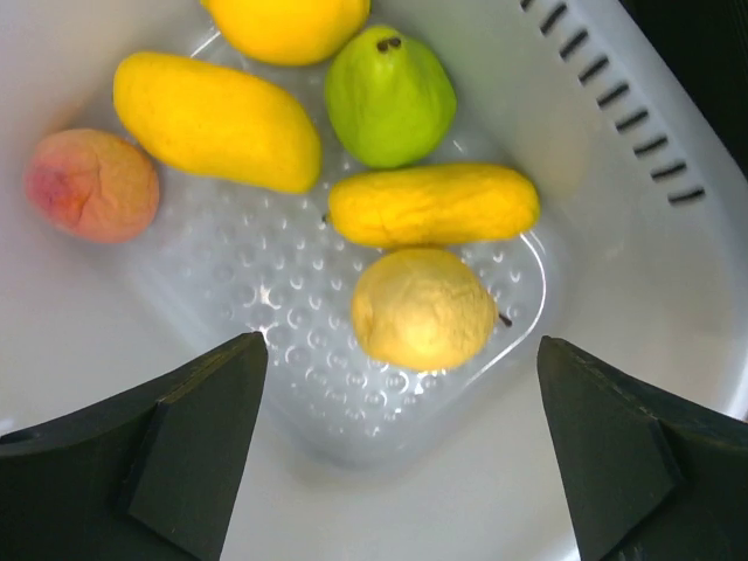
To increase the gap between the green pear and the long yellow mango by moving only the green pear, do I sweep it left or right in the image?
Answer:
right
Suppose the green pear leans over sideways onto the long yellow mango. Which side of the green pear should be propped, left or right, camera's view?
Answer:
left
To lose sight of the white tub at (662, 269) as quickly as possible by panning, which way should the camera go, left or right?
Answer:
left
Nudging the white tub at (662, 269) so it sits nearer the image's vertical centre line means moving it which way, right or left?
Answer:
left
